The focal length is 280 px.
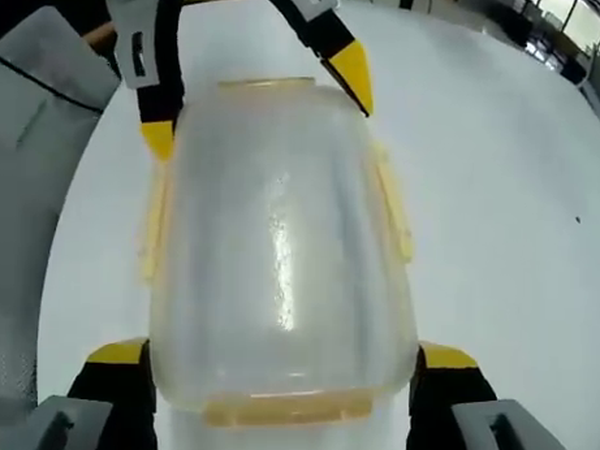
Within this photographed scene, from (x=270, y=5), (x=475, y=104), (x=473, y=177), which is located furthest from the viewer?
(x=270, y=5)

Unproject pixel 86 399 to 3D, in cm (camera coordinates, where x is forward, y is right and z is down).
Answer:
(4.9, -6.0, 5.1)

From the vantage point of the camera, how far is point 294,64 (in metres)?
0.28

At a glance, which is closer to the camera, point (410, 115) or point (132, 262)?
point (132, 262)

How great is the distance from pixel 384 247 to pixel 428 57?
1.195ft

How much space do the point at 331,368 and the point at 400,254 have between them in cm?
5.8

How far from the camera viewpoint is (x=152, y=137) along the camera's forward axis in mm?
144

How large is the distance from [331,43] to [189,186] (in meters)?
0.10

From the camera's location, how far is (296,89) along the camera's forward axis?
0.16m

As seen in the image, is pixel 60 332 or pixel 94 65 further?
pixel 94 65

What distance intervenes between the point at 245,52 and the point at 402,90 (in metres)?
0.20

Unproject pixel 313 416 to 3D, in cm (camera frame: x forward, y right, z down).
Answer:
(8.7, 0.6, 7.3)

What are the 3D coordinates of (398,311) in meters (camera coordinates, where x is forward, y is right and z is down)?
(0.108, 0.042, 0.036)

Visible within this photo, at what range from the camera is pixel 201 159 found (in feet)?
0.42

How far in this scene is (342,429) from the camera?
5.42 inches

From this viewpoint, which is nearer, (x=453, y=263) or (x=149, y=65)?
(x=149, y=65)

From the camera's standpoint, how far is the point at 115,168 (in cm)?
21.0

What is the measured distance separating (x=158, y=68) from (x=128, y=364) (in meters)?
0.14

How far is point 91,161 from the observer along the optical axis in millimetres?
213

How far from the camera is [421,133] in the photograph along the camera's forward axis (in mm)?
245

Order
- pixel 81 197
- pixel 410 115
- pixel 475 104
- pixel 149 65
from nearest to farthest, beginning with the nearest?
pixel 149 65 → pixel 81 197 → pixel 410 115 → pixel 475 104

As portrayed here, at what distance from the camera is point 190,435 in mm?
129

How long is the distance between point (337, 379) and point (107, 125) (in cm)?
31.5
